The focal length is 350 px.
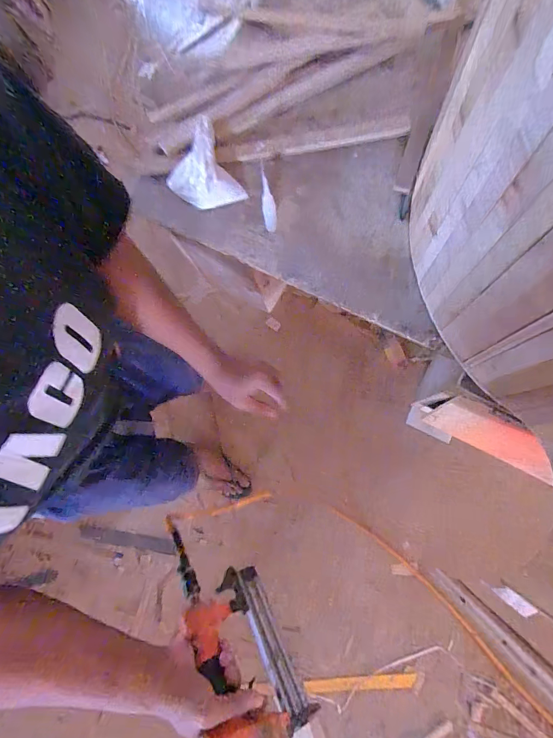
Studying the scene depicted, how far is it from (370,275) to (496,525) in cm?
96.0

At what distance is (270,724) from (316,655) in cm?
87.4

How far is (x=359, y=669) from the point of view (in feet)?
3.692

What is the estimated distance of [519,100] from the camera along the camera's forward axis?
275mm

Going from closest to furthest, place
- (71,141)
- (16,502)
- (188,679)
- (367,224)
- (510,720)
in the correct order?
(16,502) < (71,141) < (188,679) < (367,224) < (510,720)

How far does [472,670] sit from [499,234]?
1424mm

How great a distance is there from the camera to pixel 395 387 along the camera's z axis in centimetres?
131.9

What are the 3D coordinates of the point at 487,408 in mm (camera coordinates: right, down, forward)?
(314, 58, 522)

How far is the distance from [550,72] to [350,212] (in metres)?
0.352

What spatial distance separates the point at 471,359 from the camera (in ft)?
1.542

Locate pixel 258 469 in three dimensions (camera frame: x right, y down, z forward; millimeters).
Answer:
(-70, 382, 1330)

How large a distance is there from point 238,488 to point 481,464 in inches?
32.98

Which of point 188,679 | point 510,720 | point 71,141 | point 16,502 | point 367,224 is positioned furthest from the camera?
point 510,720

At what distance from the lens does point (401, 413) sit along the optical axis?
131.1cm

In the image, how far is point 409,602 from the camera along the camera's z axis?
113.3 cm

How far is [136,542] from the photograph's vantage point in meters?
1.257

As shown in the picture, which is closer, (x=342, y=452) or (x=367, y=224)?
(x=367, y=224)

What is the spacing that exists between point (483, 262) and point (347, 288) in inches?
8.42

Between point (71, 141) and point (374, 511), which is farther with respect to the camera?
point (374, 511)

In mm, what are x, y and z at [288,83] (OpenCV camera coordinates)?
(22, -529, 649)

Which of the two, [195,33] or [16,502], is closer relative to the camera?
[16,502]

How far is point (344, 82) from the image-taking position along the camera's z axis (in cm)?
62.8

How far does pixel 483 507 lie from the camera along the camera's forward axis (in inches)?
43.35
